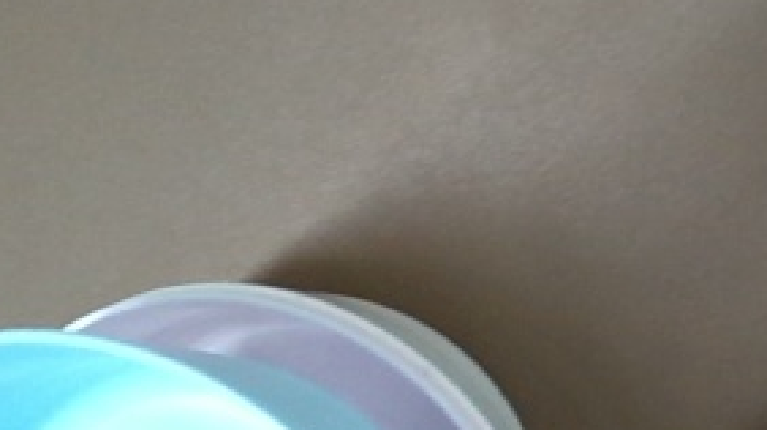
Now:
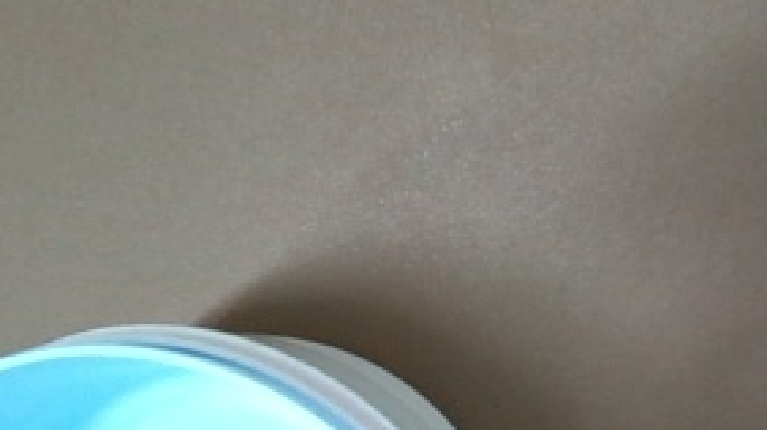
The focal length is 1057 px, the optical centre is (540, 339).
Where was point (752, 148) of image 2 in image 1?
[736, 100]
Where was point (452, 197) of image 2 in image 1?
[460, 153]
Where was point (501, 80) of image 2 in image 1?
[503, 43]
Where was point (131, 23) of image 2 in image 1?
out of view
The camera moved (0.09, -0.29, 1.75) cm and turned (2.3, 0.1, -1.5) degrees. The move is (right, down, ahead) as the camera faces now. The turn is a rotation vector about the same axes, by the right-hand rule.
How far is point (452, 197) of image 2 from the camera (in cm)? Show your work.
In image 1: (460, 153)
Lens distortion: small
Without the rotation = (460, 153) rotated by (-2.3, -0.1, 1.5) degrees = (463, 194)
Shift in x = 463 - 452 = 11 px
Pixels from centre = 463 - 540 = -77 px
Depth = (focal length × move right - pixels from centre × move ahead) / shift = (1057 × 0.09 - (-77) × 1.75) / 11 = (95.13 - (-134.75)) / 11 = 229.88 / 11 = 20.9 cm
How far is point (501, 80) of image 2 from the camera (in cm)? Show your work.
In image 1: (503, 43)
Lens distortion: small
Without the rotation = (503, 43) rotated by (-2.3, -0.1, 1.5) degrees = (509, 87)
Shift in x = 509 - 501 = 8 px, too small to triangulate
Depth ≈ 19.8 cm
